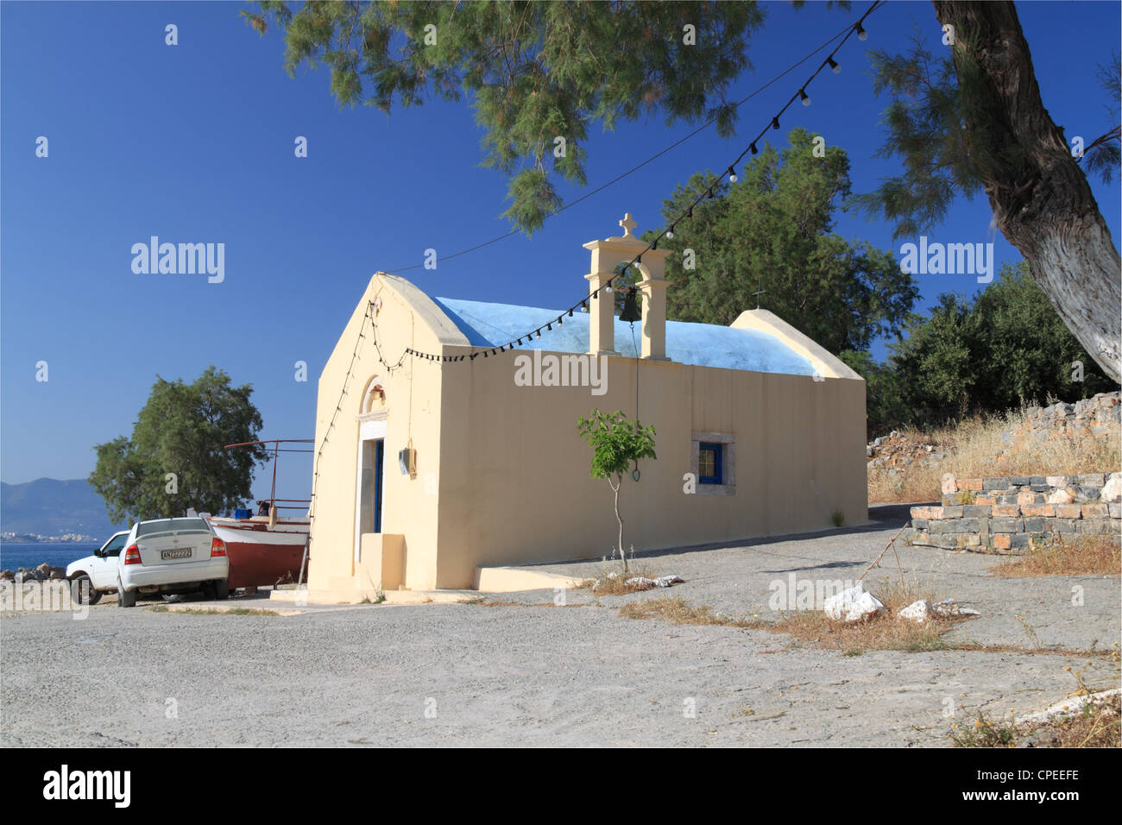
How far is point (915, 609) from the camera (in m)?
7.648
